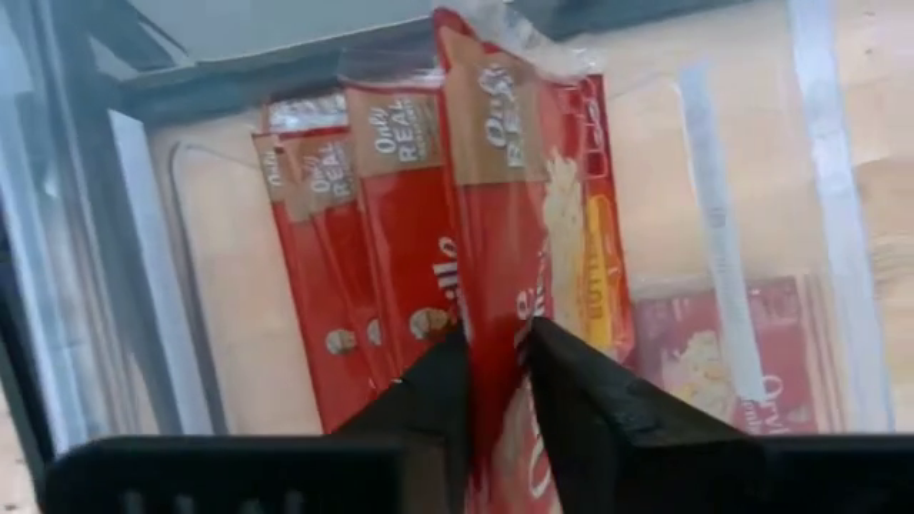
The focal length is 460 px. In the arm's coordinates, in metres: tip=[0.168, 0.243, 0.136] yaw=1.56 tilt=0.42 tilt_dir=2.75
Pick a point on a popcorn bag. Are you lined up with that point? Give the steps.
Popcorn bag: at (536, 229)
Going straight down, the gripper lands at: (503, 342)
Offset right in the picture: about 0.005 m
Offset up in the picture: about 0.026 m
Picture right, in the arm's axes = (cos(yaw), sin(yaw)) = (cos(1.56), sin(1.56)) = (0.011, 1.000)
Picture up, in the arm's axes = (-sin(yaw), cos(yaw)) = (-1.000, 0.011)
Move = offset right * picture right + offset up * picture up = 0.005 * (0.011, 1.000) + 0.026 * (-1.000, 0.011) = (-0.026, 0.005) m
Target = tip + move = (0.168, 0.243) + (-0.026, 0.005) = (0.142, 0.248) m
Length of the move = sqrt((-0.026)^2 + 0.005^2) = 0.026 m
Lined up (within 0.02 m)? 0.026 >= 0.02, so no
